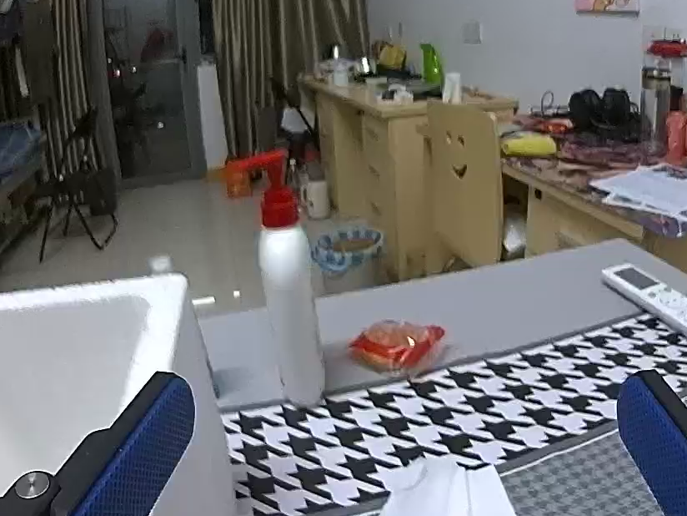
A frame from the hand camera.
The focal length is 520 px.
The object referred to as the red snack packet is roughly 2.9in long.
